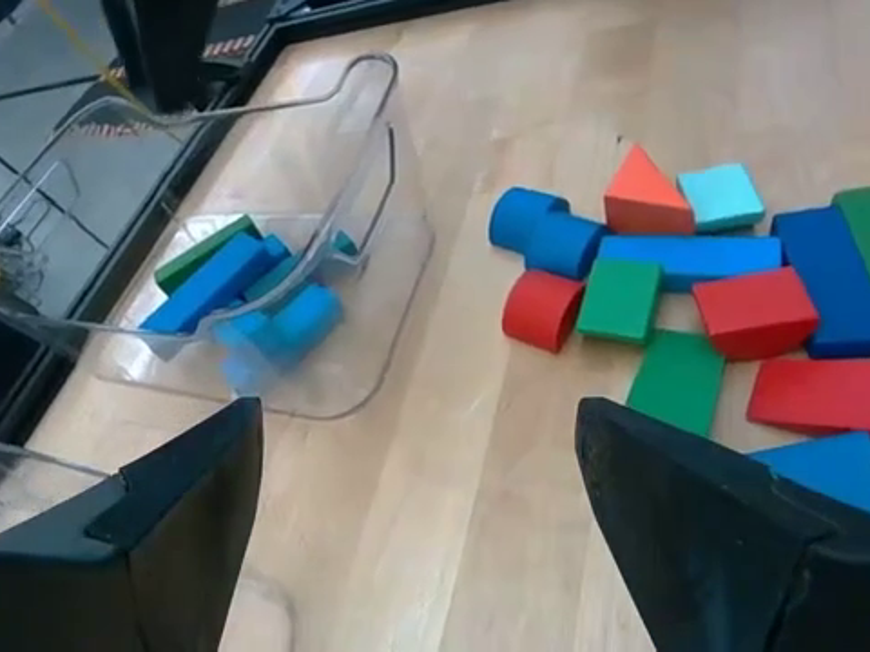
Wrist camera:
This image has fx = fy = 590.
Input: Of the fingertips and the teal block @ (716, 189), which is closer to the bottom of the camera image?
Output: The fingertips
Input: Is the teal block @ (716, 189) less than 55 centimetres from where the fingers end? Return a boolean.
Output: True
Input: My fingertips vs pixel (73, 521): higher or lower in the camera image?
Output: Higher
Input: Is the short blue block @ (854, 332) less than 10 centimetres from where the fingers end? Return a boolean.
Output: False
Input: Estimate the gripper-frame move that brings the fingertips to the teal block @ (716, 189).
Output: Right by 15.7 centimetres, then up by 2.5 centimetres, then forward by 18.7 centimetres
